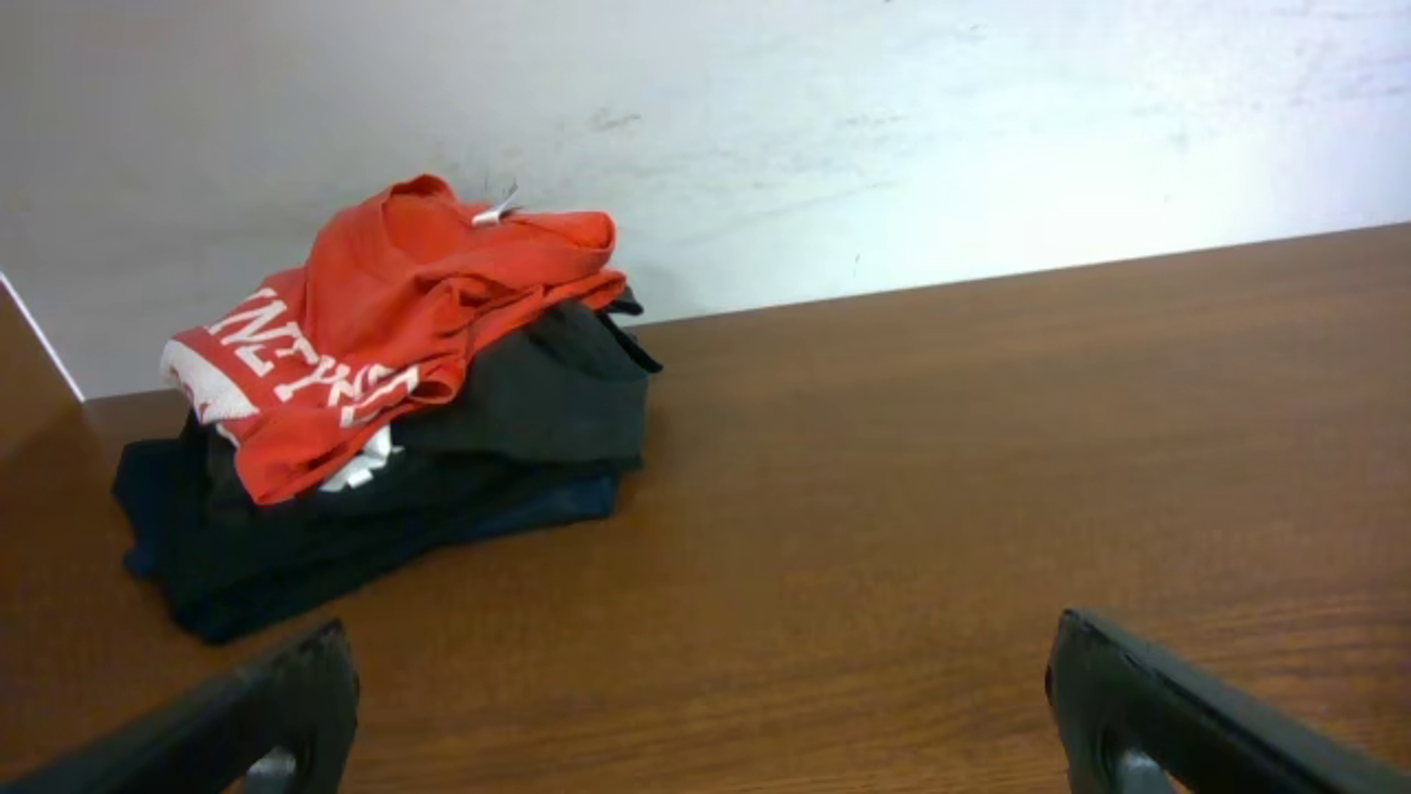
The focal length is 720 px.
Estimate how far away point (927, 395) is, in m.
0.474
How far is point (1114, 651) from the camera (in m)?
0.081
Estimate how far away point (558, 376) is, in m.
0.382
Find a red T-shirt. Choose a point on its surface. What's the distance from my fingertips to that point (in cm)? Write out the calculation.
Where the fingertips would meet: at (700, 652), depth ≈ 9.5 cm
Red T-shirt: at (345, 349), depth ≈ 38.3 cm
Ahead = object depth − fingertip depth = 38.3 − 9.5 = 28.8 cm
Right of the fingertips ≈ -19.4 cm
Down from the fingertips ≈ -6.0 cm
Total distance = √(ahead² + right² + down²) = √(28.8² + (-19.4)² + (-6.0)²) = 35.2 cm
